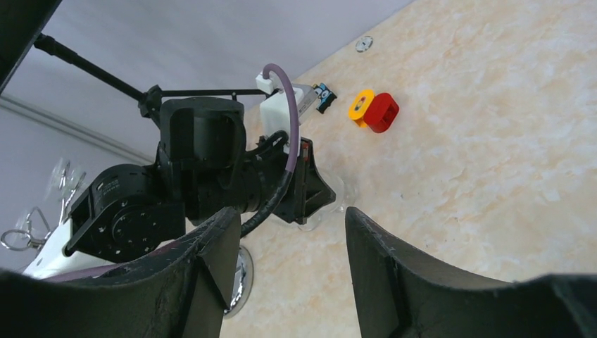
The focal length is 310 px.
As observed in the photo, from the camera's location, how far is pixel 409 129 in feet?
1.644

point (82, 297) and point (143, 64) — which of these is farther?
point (143, 64)

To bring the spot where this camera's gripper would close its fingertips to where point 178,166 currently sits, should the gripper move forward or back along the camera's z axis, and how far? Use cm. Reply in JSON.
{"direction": "forward", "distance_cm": 10.9}

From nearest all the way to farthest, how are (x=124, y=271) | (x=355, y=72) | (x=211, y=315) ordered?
(x=124, y=271), (x=211, y=315), (x=355, y=72)

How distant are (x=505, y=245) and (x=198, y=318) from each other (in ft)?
1.267

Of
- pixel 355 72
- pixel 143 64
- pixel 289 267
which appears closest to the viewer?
pixel 289 267

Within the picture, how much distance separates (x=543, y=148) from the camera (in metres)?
0.369

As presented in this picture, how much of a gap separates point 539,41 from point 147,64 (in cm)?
76.0

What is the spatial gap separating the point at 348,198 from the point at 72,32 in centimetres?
67.2

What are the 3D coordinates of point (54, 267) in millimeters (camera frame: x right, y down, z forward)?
(-187, 73, 230)

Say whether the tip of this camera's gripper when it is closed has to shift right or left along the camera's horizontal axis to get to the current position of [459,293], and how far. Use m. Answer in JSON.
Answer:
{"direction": "right", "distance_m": 0.028}

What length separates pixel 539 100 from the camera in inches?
15.50

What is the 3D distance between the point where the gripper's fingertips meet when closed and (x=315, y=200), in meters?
0.247

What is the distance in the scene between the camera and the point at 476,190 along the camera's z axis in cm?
39.9

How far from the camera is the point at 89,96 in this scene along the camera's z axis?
0.792 metres

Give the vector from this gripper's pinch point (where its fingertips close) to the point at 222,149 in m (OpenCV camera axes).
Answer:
(-0.062, -0.039, 0.116)

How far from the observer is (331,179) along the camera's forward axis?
0.493m

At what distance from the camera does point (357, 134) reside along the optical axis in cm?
56.8

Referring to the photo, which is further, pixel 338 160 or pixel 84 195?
pixel 338 160

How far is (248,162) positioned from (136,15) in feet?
1.701

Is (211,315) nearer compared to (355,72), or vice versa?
(211,315)

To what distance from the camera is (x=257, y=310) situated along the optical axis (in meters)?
0.551

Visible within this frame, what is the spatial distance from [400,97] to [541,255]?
317mm

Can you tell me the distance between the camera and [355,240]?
121mm

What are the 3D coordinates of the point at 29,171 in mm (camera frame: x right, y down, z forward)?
(-677, 1, 755)

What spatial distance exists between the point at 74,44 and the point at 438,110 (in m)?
0.759

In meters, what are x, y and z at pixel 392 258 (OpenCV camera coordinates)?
(0.026, 0.024, 0.084)
